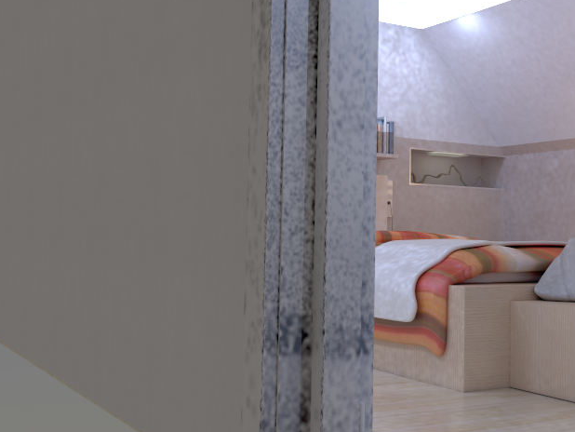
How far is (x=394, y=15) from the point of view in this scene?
6.45m

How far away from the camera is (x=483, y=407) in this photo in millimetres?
2581

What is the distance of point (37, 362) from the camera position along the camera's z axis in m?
3.31

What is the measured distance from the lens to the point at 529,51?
593 cm

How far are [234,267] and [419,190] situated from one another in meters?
4.92

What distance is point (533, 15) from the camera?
18.6 feet

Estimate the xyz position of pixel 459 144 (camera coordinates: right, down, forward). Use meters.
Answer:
(1.42, -0.59, 6.76)

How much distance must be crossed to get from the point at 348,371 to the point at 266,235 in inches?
10.0

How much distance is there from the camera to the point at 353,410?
1.31 meters

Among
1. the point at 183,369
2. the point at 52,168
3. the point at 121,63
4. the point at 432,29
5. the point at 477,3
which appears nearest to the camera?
the point at 183,369

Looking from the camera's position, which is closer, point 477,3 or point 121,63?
point 121,63

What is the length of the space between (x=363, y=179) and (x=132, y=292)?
47.2 inches

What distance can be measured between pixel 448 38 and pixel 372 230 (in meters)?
5.41

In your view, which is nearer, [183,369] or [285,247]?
[285,247]

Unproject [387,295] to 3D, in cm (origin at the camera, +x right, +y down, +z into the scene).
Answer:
(38, 30, 310)

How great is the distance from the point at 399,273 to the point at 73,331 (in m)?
1.19

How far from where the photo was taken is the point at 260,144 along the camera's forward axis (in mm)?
1306

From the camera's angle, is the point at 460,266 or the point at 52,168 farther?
the point at 52,168

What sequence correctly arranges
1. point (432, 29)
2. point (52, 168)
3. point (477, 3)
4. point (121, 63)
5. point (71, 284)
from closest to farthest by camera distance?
1. point (121, 63)
2. point (71, 284)
3. point (52, 168)
4. point (477, 3)
5. point (432, 29)

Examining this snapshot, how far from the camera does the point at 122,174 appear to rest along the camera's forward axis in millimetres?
2474

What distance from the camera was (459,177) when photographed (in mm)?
7142

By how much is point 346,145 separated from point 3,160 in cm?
320

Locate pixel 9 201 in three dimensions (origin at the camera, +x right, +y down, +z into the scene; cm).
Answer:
(-131, -7, 394)
